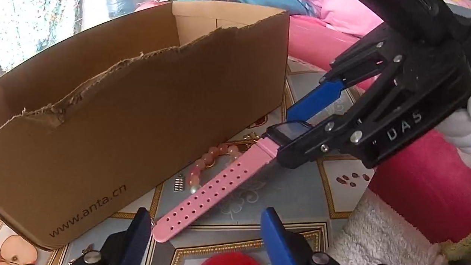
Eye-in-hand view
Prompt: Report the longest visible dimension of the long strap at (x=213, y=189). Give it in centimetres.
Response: about 11.7 cm

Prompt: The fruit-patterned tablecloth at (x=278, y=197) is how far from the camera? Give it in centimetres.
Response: about 17.7 cm

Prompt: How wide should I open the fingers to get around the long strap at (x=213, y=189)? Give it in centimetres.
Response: about 1.7 cm

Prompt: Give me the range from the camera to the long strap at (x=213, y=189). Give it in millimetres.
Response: about 162 mm

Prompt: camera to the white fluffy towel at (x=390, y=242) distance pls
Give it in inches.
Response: about 5.2 in

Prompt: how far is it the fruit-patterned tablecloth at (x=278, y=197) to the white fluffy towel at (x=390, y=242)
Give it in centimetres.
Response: about 10.9 cm

